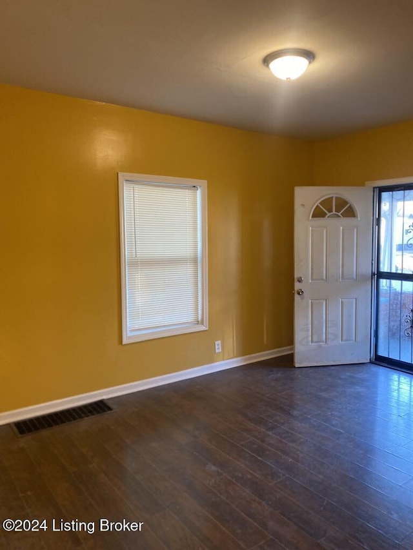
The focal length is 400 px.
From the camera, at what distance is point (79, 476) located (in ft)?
8.23

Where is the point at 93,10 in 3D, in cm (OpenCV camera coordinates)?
(-58, -136, 208)

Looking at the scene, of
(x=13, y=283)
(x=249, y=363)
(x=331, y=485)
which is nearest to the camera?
(x=331, y=485)

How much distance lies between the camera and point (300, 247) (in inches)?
176

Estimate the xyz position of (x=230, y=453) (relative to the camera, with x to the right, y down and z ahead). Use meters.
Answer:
(0.16, 1.22, 2.75)

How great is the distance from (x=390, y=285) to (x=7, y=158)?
402 cm

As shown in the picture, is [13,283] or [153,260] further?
[153,260]

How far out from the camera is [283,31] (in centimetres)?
230

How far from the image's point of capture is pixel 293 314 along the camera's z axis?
509 cm

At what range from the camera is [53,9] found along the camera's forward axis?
81.7 inches

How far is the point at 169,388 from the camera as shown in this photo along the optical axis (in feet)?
12.9

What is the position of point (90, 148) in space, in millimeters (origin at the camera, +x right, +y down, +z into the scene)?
(-1003, -1089, 3480)

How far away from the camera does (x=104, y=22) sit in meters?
2.20

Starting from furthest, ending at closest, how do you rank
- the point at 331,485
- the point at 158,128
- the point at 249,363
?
the point at 249,363, the point at 158,128, the point at 331,485

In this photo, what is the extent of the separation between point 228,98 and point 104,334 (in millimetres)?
2335

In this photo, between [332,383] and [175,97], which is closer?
[175,97]

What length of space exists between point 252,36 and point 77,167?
5.89ft

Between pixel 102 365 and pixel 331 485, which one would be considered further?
pixel 102 365

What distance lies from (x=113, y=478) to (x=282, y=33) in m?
2.82

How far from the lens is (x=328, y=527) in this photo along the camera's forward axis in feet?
6.73

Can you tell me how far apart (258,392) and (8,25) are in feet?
10.9

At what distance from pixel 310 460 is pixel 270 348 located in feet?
7.52

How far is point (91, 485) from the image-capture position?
7.91 ft
